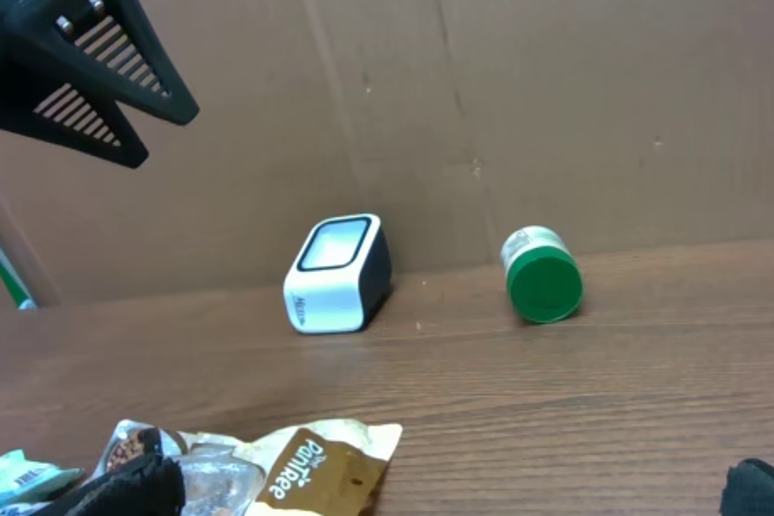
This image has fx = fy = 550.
Operator: If the teal packet seen at (17,481) rolls and bumps the green lid, does the green lid get pushed right or left as the camera sees it?
Robot: right
Operator: Imagine looking back at the camera from the far side of the scene. Would the green lid be on your right or left compared to the teal packet seen at (17,481)?
Robot: left
Operator: Turn the image a quarter turn anticlockwise: which of the teal packet seen at (17,481) or the green lid is then nearer the right-hand edge?
Robot: the teal packet
